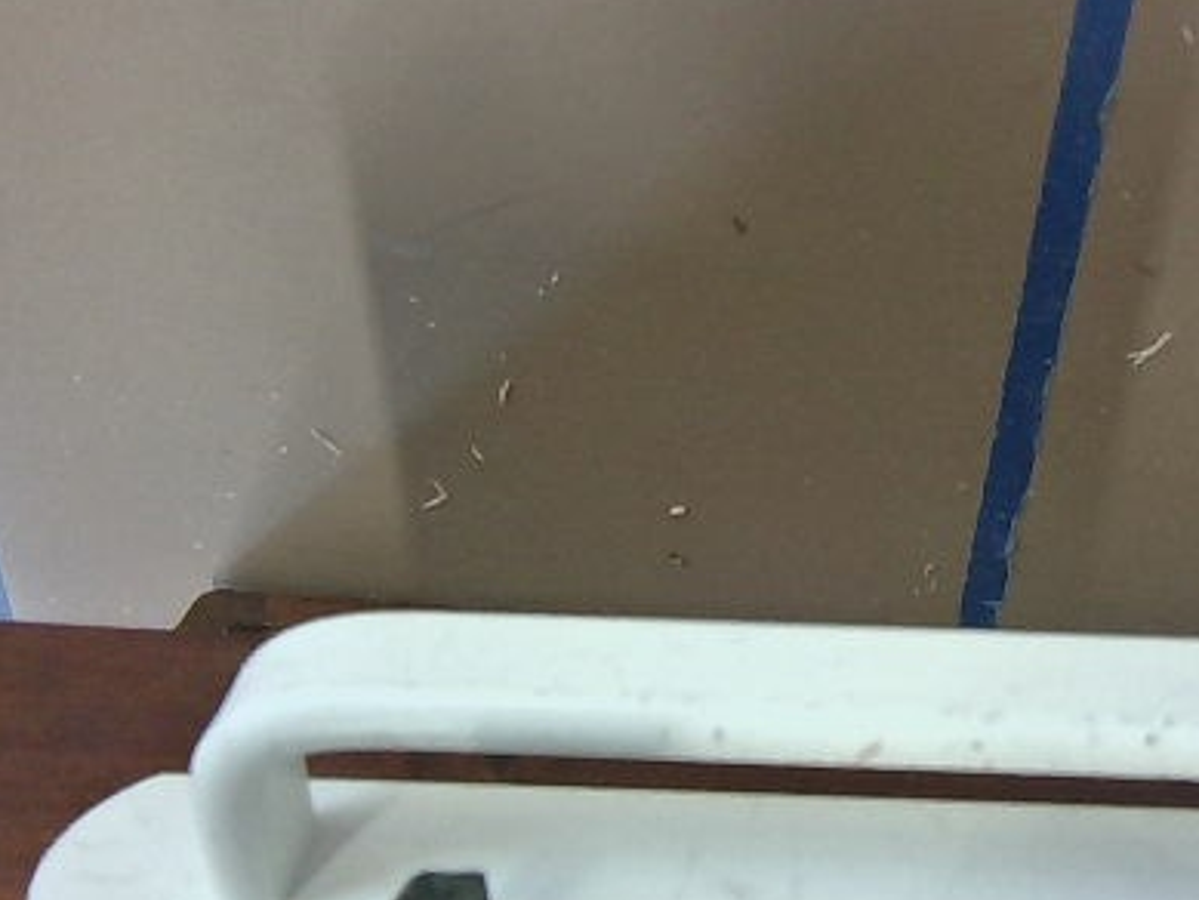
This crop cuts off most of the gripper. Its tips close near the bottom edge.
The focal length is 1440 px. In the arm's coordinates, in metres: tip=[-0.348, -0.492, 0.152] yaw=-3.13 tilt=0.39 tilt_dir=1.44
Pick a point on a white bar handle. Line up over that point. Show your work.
White bar handle: at (966, 707)
Going straight down, the gripper lands at: (916, 280)
Offset right in the picture ≈ 0.005 m
Offset up in the picture ≈ 0.025 m (as if seen from straight overhead; perspective puts the point's pixel below the landing spot)
Picture right, in the arm's axes = (cos(yaw), sin(yaw)) = (cos(-3.13), sin(-3.13)) = (-1.000, -0.012)
Picture up, in the arm's axes = (-sin(yaw), cos(yaw)) = (0.012, -1.000)
Move = offset right × picture right + offset up × picture up = 0.005 × (-1.000, -0.012) + 0.025 × (0.012, -1.000) = (-0.005, -0.025) m
Target = tip + move = (-0.348, -0.492) + (-0.005, -0.025) = (-0.353, -0.517) m
Distance to move = √((-0.005)² + (-0.025)²) = 0.025 m
Lined up before moving (within 0.02 m)? 0.025 ≥ 0.02, so no
